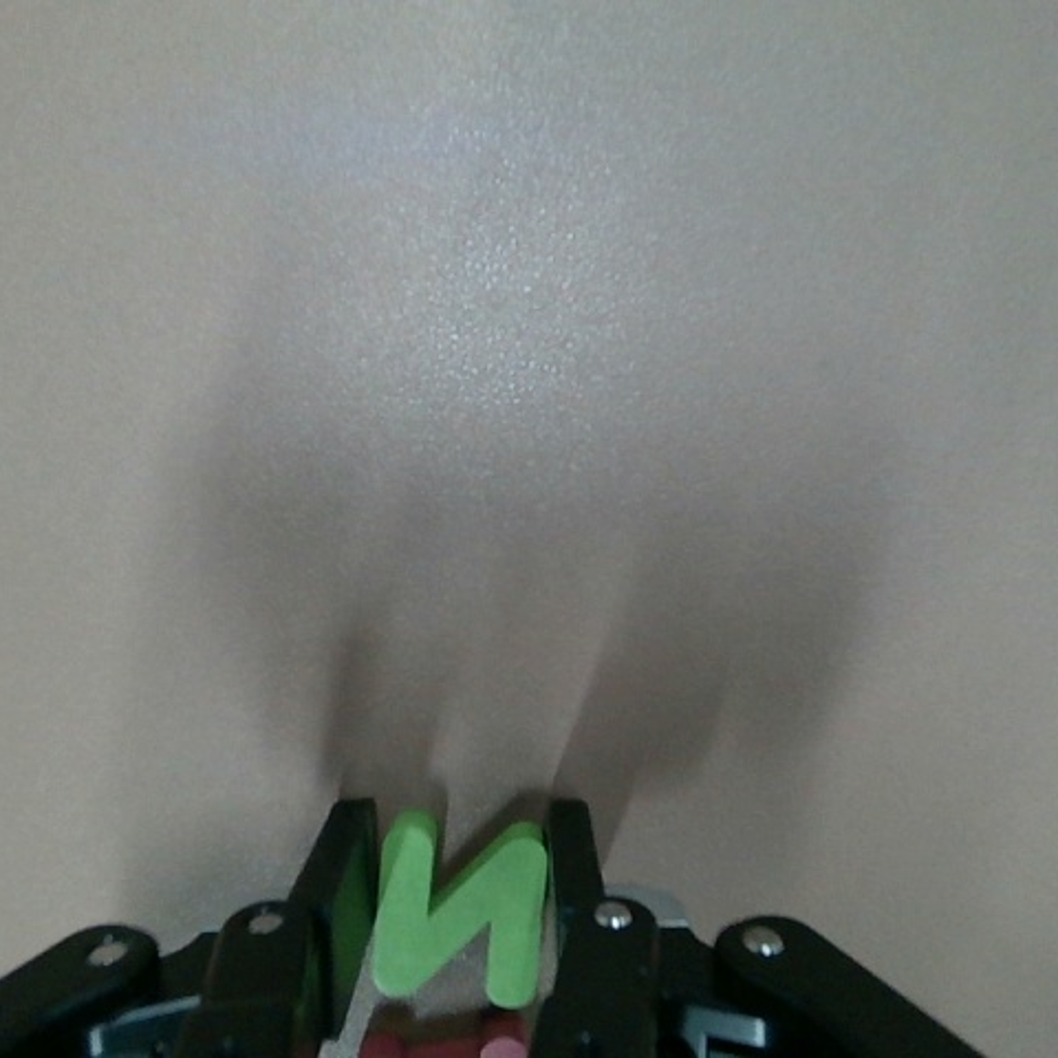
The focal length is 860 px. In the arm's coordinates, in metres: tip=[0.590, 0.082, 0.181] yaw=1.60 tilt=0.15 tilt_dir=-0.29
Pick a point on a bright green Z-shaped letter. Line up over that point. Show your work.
Bright green Z-shaped letter: at (463, 907)
Spot straight below the gripper: (458, 842)
Error right in the picture ≈ 0.003 m
Error up in the picture ≈ -0.002 m
Picture right, in the arm's axes = (cos(yaw), sin(yaw)) = (cos(1.60), sin(1.60)) = (-0.029, 1.000)
Picture up, in the arm's axes = (-sin(yaw), cos(yaw)) = (-1.000, -0.029)
Move = error right · picture right + error up · picture up = 0.003 · (-0.029, 1.000) + (-0.002) · (-1.000, -0.029) = (0.002, 0.003) m
New position = tip + move = (0.590, 0.082) + (0.002, 0.003) = (0.592, 0.085) m
Length of the move = √(0.002² + 0.003²) = 0.004 m
Lined up before the move (within 0.02 m)? 0.004 < 0.02, so yes
